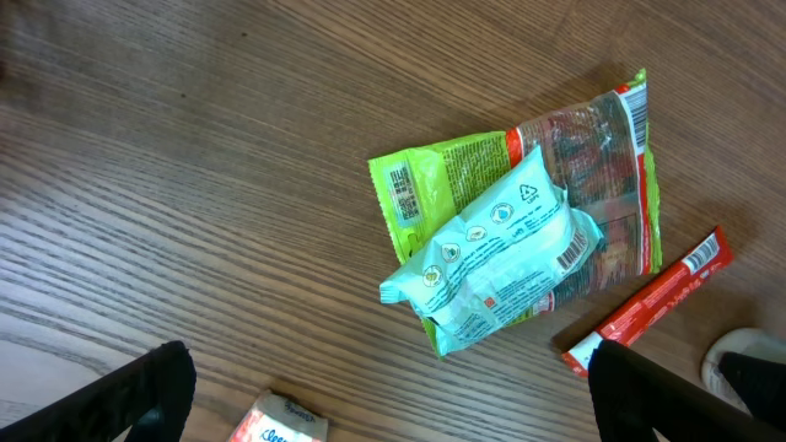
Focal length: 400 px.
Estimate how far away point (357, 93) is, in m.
0.227
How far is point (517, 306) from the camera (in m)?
0.242
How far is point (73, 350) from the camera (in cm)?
23.9
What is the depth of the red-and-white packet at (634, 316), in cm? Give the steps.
Real span ≈ 15.1 cm
Edge pixels: (572, 368), (726, 242)
Span in the image = √((726 − 572)² + (368 − 242)²) = 199 px
Depth = focal length × real span / span in the image = 400 × 15.1 / 199 = 30.4 cm
